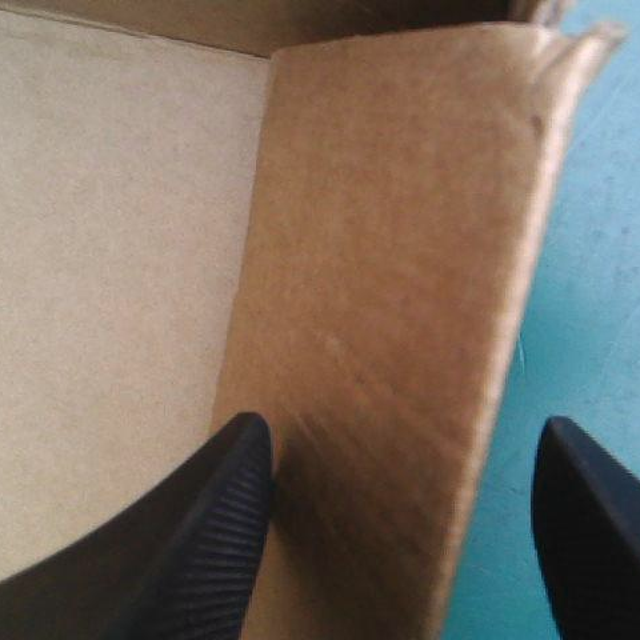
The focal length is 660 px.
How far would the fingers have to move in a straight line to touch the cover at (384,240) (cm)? About 4.3 cm.
